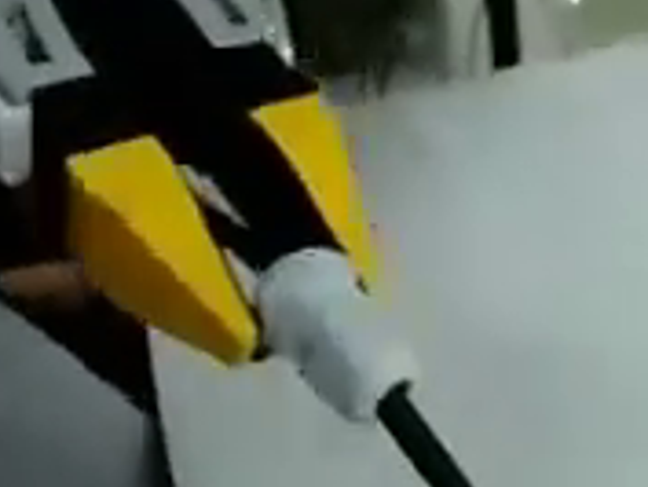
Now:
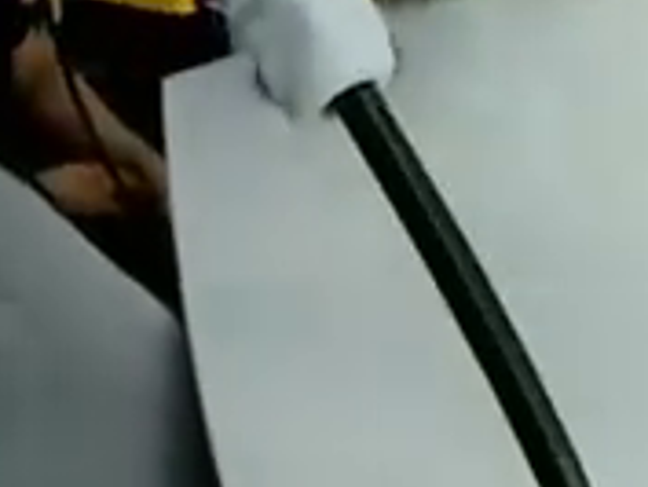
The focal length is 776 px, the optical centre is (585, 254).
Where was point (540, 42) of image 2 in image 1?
[501, 145]
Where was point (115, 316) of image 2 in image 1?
[94, 420]
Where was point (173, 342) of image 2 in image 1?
[149, 439]
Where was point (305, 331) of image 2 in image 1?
[275, 442]
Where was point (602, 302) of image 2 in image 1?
[549, 409]
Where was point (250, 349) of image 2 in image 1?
[225, 460]
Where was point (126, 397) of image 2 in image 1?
out of view
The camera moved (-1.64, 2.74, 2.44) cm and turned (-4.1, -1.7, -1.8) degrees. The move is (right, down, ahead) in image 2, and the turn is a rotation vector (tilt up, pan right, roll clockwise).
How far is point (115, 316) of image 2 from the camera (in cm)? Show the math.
In image 1: (94, 420)
Lens distortion: too large to triangulate
Depth ≈ 31.0 cm
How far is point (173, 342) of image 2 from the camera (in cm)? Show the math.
In image 1: (149, 439)
Lens distortion: too large to triangulate
Depth ≈ 34.0 cm
